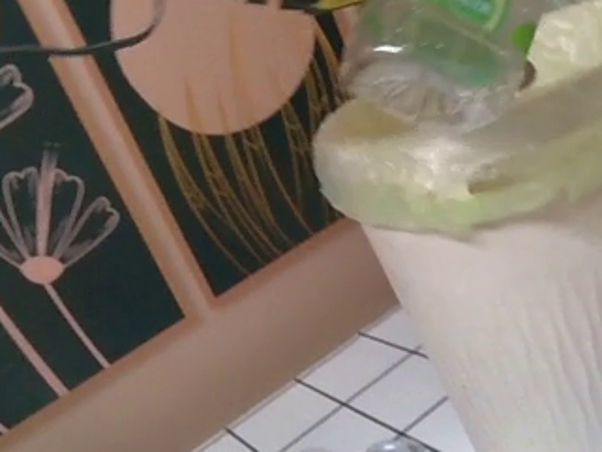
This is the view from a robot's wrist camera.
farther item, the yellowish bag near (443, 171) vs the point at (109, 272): the point at (109, 272)
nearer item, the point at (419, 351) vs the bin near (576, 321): the bin near (576, 321)
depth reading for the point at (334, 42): 96 centimeters
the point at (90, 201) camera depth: 81 centimeters
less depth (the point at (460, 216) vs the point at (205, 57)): the point at (460, 216)
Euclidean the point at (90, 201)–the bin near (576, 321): 54 centimeters
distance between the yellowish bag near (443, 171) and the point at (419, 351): 43 centimeters
